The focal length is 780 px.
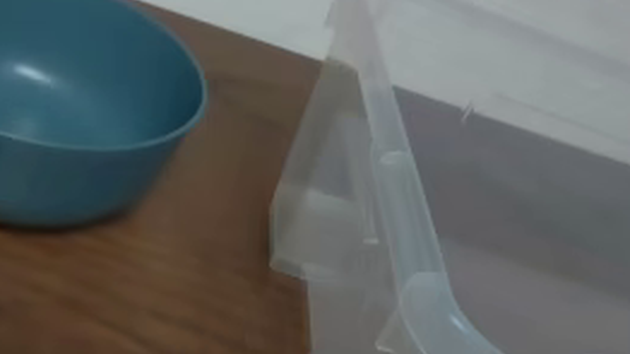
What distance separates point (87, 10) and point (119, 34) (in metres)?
0.023

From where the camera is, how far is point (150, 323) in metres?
0.329

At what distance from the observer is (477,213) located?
460 millimetres

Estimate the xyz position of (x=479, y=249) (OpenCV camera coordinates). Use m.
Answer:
(0.091, 0.041, 0.475)

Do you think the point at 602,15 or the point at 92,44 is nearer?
the point at 92,44

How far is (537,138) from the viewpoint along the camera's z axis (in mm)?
436

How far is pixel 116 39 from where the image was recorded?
0.419m

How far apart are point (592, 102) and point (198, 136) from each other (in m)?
0.214

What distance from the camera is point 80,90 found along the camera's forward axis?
16.73 inches

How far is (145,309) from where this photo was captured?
0.334 metres

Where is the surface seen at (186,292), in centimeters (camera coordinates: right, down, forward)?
(-5.9, 5.2, 35.4)

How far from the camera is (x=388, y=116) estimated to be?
0.857 feet

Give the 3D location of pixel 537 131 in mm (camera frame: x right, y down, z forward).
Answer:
(113, -25, 433)

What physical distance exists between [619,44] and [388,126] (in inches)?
17.70

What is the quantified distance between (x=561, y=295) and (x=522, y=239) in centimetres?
3.9

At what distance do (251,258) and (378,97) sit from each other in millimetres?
151

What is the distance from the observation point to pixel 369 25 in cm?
32.8

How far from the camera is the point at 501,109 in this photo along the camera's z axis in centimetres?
42.4

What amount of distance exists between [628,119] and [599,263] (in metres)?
0.095
